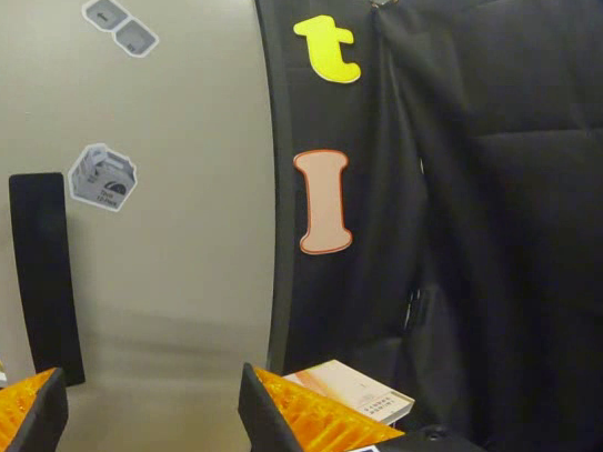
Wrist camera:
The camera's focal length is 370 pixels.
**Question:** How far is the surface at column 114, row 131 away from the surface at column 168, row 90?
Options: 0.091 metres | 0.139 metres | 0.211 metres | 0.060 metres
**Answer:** 0.060 metres

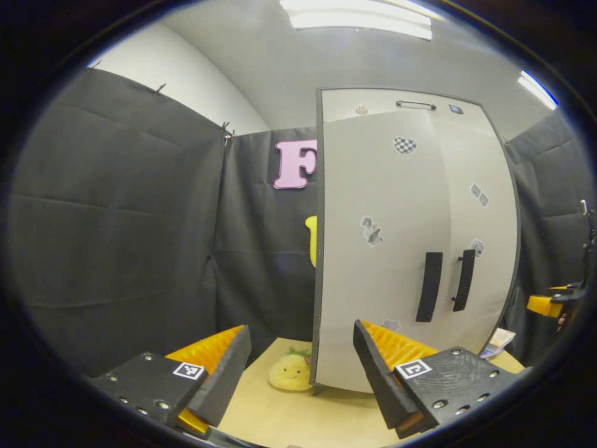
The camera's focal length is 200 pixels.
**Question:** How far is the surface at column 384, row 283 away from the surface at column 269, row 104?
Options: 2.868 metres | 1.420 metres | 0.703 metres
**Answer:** 2.868 metres

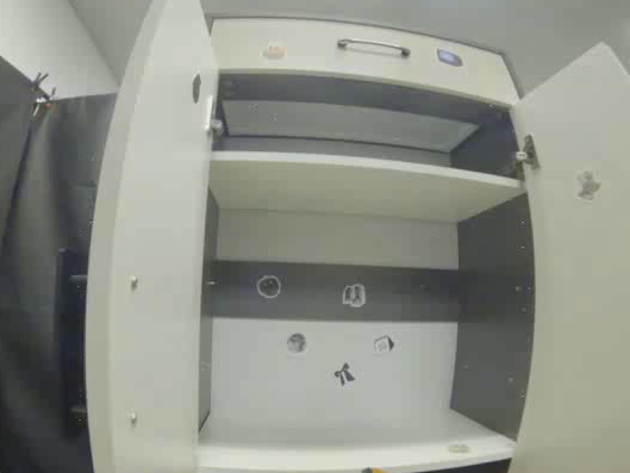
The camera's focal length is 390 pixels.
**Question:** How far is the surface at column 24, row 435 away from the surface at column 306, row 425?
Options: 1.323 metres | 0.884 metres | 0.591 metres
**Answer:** 0.591 metres

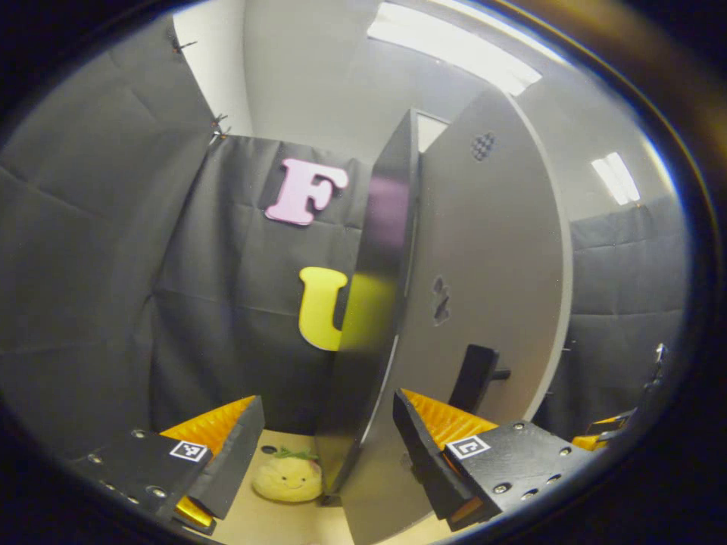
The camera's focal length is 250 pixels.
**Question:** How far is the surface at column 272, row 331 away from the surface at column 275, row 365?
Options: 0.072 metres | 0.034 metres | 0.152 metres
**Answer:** 0.152 metres

